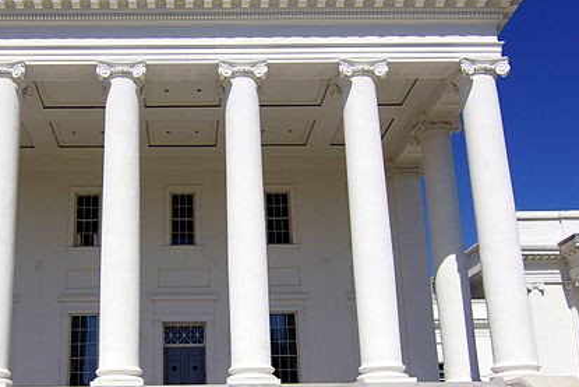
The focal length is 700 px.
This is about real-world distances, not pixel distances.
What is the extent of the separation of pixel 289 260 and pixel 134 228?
1060cm

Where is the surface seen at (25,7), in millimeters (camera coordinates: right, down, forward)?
(-8414, -5873, 22296)

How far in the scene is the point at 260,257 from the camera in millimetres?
20632

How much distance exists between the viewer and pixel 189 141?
29.5m

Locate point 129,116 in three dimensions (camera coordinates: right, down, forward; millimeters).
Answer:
(-5029, -2365, 21842)

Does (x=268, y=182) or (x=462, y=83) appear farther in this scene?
(x=268, y=182)

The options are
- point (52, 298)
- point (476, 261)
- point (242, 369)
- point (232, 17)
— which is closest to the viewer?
point (242, 369)

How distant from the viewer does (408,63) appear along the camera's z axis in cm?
2406

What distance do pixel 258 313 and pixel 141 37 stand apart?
9816mm

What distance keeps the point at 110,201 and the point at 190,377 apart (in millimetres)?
10638

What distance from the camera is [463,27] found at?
80.3 feet

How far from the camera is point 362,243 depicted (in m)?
21.4

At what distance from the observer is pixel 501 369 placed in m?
20.7

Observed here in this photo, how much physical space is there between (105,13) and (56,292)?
38.3ft

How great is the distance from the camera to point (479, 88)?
936 inches

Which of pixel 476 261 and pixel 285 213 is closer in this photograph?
pixel 285 213

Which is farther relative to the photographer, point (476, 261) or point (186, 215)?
point (476, 261)

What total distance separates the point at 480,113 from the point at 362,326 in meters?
7.77

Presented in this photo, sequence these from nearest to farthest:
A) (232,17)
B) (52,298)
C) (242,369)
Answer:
1. (242,369)
2. (232,17)
3. (52,298)

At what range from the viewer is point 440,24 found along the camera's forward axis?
80.3 feet

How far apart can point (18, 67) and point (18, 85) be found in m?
0.63

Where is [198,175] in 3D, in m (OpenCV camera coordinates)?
(-4.01, -0.75, 30.71)

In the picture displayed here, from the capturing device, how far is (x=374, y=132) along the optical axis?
2282 centimetres
